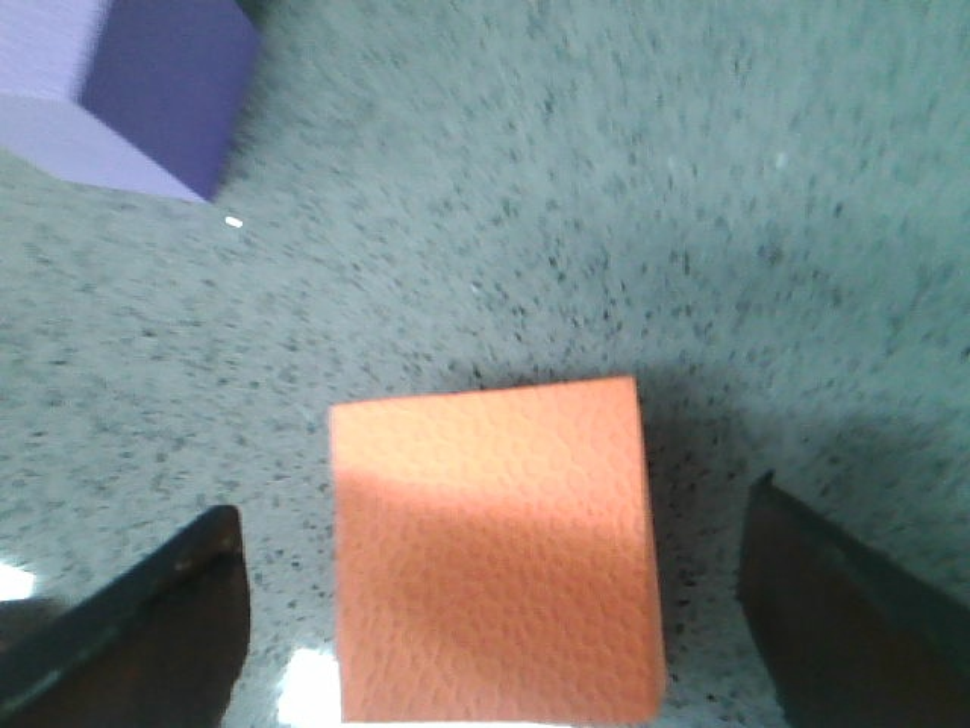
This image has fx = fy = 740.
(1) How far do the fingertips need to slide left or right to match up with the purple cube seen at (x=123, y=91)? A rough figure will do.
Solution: Around 9 cm to the left.
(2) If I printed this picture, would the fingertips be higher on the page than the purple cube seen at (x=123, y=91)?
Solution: No.
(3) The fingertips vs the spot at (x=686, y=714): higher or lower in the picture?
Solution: The fingertips are higher in the picture.
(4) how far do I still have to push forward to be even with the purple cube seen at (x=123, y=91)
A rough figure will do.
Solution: 10 cm in the pointing direction.
